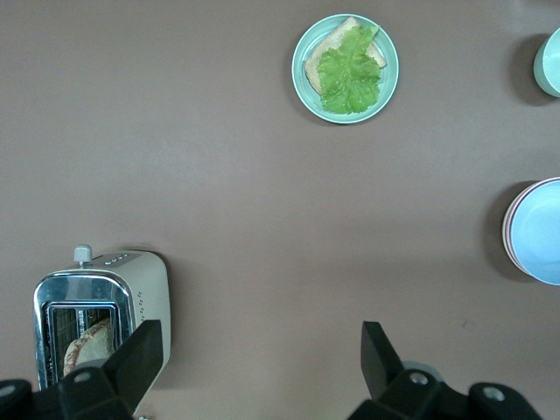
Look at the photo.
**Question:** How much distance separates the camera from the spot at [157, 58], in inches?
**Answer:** 25.6 inches

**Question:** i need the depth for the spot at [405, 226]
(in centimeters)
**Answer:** 67.5 centimeters

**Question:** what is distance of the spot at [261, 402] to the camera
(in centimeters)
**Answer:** 70.3 centimeters

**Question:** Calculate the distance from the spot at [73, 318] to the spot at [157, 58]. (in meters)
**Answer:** 0.487 meters

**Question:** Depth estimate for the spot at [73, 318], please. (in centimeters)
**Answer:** 52.9 centimeters

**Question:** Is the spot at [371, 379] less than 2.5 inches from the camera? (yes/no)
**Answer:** No

